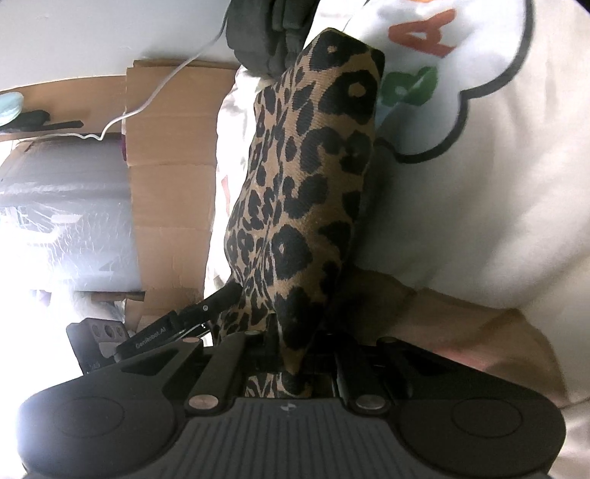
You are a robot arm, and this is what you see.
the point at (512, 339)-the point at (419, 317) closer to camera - the point at (512, 339)
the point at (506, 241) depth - 7.8 centimeters
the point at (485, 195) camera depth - 8.6 centimeters
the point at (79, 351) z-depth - 16.6 centimeters
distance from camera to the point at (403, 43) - 11.3 centimeters
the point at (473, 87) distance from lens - 8.0 centimeters
